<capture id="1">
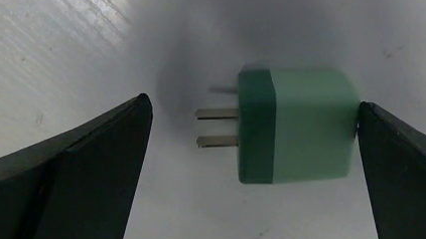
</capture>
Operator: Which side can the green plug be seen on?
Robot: right
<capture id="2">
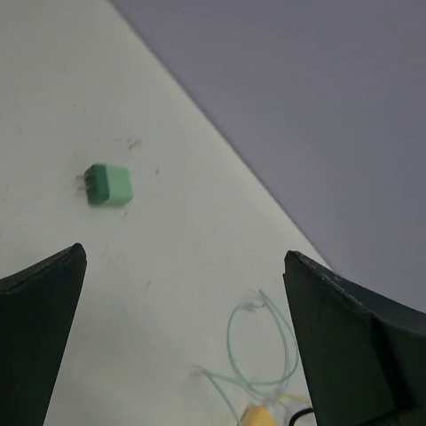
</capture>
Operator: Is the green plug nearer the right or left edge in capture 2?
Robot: left
